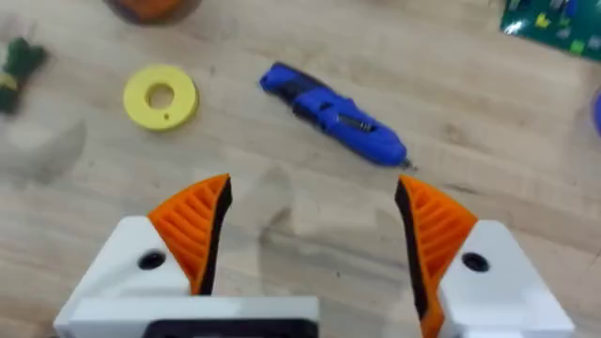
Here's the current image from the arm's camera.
Q1. The smooth blue screwdriver near (334, 115) is how far from the surface at (104, 139)?
A1. 29.4 cm

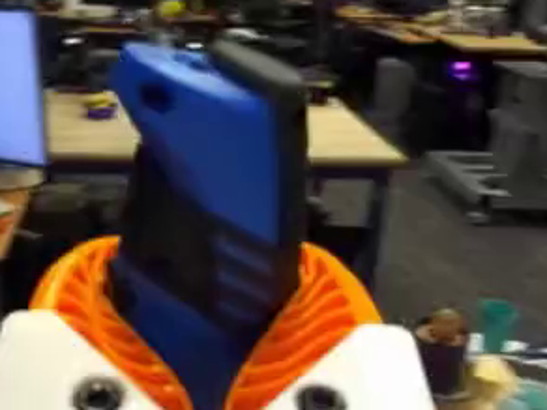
Q2. The surface at (375, 55) is how far from the surface at (55, 47)?
A2. 367.2 cm

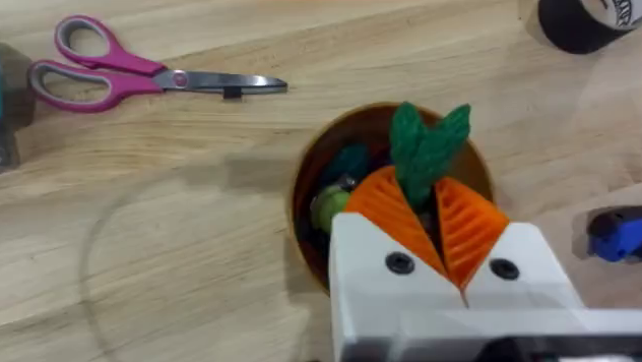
Q3. The yellow-orange bucket near (312, 216) is how far from the surface at (164, 172)?
A3. 14.2 cm

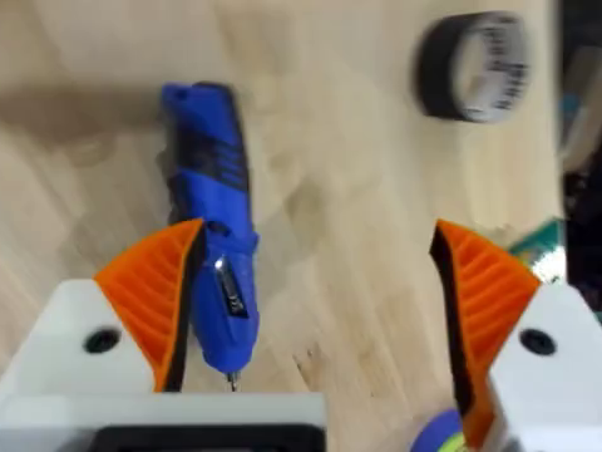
Q4. The surface at (83, 44) is how far from the black tape roll near (474, 65)?
A4. 29.6 cm

